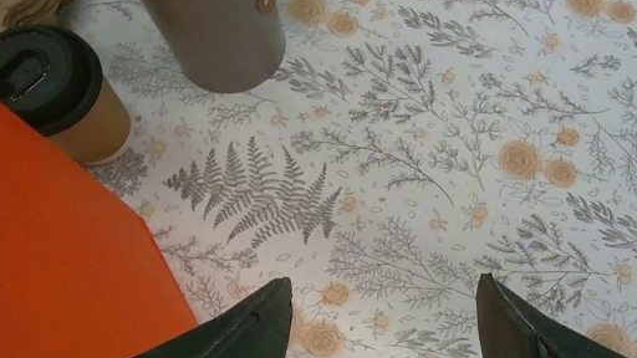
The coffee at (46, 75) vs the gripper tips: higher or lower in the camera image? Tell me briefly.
In the camera image, the coffee at (46, 75) appears higher than the gripper tips.
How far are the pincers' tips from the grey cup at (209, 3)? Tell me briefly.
About 30.5 cm straight-line.
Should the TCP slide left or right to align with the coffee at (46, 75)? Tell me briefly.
Looks like left.
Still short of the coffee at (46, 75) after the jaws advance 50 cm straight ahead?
No
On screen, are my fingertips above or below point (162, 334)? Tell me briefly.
The fingertips appear above point (162, 334) in the frame.
